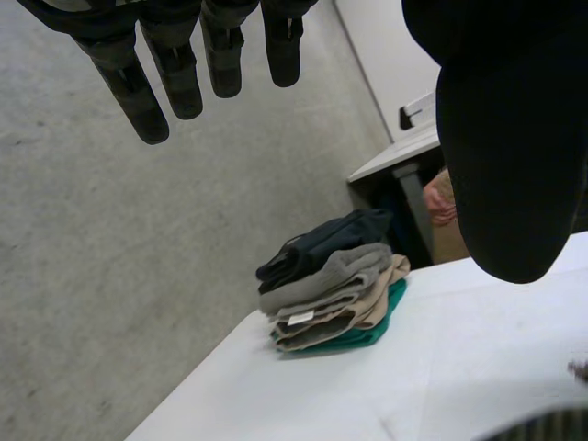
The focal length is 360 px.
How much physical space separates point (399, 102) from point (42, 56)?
89.69 inches

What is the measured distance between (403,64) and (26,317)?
8.386ft

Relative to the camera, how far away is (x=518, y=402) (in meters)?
0.357

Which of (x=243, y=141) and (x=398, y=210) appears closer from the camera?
(x=243, y=141)

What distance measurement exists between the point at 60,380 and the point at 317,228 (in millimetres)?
505

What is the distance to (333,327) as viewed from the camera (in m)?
0.575

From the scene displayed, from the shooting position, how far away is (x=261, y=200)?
1.194 metres

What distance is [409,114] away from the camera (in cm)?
209.1

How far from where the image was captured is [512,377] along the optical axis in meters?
0.389

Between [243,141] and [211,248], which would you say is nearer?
[211,248]

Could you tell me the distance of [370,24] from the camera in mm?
2474

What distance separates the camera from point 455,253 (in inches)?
50.89

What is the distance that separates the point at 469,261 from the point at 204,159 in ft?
2.406

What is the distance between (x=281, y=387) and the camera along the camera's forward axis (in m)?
0.572

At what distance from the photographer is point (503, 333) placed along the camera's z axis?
1.510 feet

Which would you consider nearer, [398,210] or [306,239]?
[306,239]

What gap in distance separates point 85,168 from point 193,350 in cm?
45.8

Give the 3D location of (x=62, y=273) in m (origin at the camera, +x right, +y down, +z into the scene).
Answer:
(-0.420, 0.090, 0.645)

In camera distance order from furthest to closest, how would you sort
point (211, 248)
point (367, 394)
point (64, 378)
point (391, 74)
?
point (391, 74) → point (211, 248) → point (64, 378) → point (367, 394)

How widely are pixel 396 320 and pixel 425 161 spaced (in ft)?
4.215

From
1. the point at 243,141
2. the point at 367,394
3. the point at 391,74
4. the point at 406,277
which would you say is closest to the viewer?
the point at 367,394

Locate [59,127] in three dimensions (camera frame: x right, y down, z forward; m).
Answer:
(-0.474, -0.194, 0.719)

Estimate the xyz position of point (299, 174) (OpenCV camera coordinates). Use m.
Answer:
(0.020, -0.199, 1.452)
